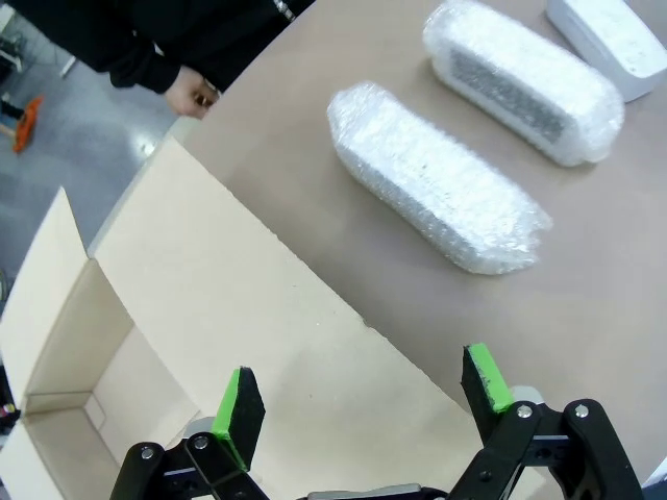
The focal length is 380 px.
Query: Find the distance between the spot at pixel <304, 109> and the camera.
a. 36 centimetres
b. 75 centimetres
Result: a. 36 centimetres
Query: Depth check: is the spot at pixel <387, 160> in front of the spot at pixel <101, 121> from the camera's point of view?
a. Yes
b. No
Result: a. Yes
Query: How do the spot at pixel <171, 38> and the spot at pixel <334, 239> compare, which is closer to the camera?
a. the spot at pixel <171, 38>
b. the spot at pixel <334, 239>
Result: b. the spot at pixel <334, 239>
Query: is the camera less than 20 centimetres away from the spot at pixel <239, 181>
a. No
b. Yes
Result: a. No
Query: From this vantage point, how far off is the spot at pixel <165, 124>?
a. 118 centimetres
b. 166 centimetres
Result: b. 166 centimetres
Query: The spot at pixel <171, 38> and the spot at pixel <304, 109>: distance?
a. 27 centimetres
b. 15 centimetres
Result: a. 27 centimetres
